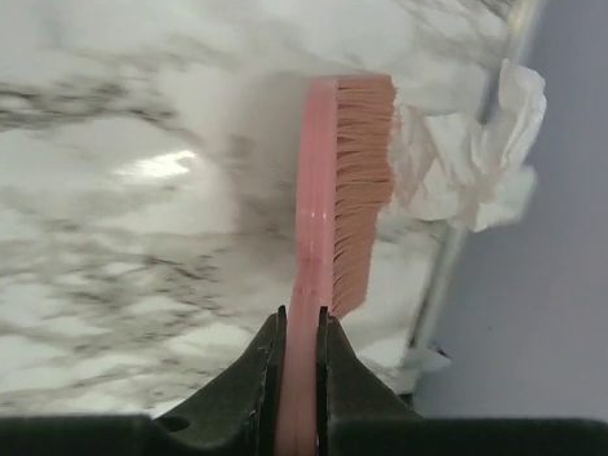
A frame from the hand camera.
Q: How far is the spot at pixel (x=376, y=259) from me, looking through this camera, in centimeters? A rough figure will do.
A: 28 cm
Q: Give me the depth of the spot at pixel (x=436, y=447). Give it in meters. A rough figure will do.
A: 0.04 m
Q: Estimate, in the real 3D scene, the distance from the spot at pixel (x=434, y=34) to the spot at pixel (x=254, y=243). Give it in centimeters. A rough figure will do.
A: 13 cm
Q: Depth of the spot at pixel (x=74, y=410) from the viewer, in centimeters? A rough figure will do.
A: 25 cm
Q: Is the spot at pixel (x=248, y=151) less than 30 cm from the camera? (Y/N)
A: Y
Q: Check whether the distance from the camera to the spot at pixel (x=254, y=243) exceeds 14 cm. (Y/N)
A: Y
